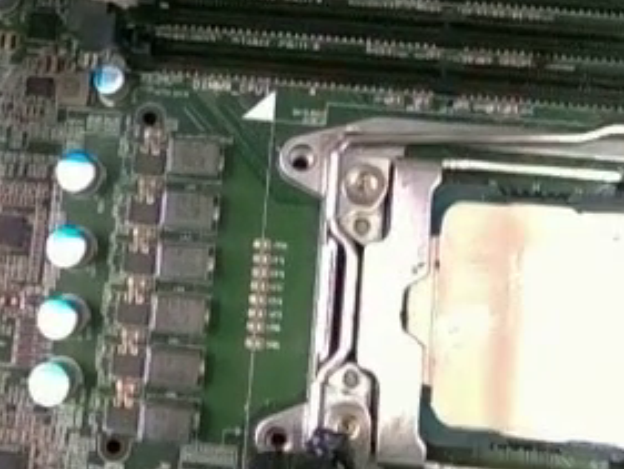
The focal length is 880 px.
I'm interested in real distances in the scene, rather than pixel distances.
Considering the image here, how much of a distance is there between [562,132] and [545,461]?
0.07 meters

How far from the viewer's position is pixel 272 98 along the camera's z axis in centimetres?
18.4

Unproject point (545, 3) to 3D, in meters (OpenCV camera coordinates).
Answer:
(0.049, -0.049, 0.186)

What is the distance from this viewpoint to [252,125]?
18.4 centimetres

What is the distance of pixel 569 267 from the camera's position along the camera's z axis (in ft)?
0.58

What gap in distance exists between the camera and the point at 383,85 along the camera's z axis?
0.606ft

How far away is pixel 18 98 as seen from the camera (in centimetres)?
18.2

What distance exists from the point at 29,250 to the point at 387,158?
0.250 feet

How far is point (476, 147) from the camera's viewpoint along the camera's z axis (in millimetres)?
183

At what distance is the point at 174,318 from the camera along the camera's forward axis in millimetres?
173

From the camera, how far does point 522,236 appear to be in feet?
0.58

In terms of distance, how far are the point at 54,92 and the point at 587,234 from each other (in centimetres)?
11.2

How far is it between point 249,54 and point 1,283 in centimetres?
7.0

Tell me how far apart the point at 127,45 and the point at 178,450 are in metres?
0.08

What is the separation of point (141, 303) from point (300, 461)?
0.156 ft

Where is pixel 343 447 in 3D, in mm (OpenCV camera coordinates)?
(6, 40, 173)

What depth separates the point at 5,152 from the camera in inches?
7.13

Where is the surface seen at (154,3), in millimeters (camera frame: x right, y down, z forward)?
(-32, -47, 175)
